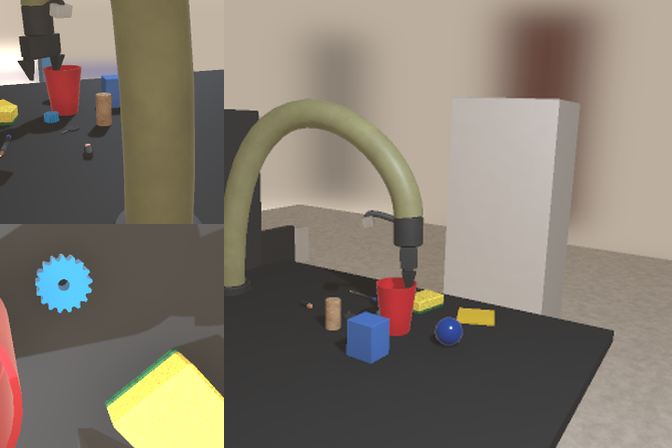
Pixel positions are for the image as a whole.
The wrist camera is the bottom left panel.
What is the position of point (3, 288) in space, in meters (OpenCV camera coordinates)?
(-0.066, -0.029, 0.209)

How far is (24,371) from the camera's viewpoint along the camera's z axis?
22.8 centimetres

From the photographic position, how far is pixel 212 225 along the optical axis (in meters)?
0.223

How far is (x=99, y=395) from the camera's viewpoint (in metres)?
0.243

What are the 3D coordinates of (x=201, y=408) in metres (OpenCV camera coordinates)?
(0.049, 0.042, 0.224)

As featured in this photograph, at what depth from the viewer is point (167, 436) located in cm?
22.6

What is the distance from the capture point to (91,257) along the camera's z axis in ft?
0.703

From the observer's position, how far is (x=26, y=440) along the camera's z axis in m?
0.244

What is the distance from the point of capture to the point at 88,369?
236 millimetres

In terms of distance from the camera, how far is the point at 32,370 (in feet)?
0.750
